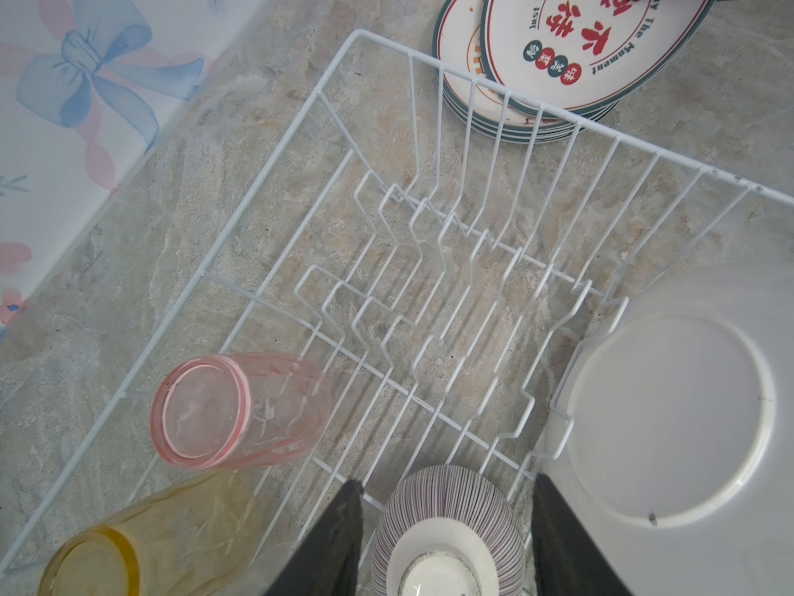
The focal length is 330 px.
**Question:** In the wrist camera image, does the plate at [571, 50] need to be moved right or left to be at the dish rack at [425, 255]?
(A) right
(B) left
**Answer:** B

**Question:** Would 1.3 inches of travel straight ahead put the fingertips further forward than the pink-striped bowl at [429, 547]?
(A) No
(B) Yes
**Answer:** A

**Question:** Suppose the pink tumbler doesn't move. Would the plate at [571, 50] have to travel farther from the camera or closer to the camera to reach it?
(A) farther
(B) closer
**Answer:** B

**Question:** Quick check: is the pink tumbler on the right side of the gripper?
(A) Yes
(B) No
**Answer:** B

**Question:** Looking at this image, is the pink tumbler placed to the right or the left of the pink-striped bowl at [429, 547]?
(A) left
(B) right
**Answer:** A

**Question:** Is the pink tumbler down or up from the pink-striped bowl at [429, 547] as it appears in the image?
(A) up
(B) down
**Answer:** A

**Question:** In this photo, would you say the dish rack at [425, 255] is down or up from the plate at [571, 50]?
(A) down
(B) up
**Answer:** A

**Question:** hey, quick one: if someone slid the pink-striped bowl at [429, 547] over to the dish rack at [425, 255], would it be getting closer to the camera or farther from it?
(A) farther
(B) closer
**Answer:** A

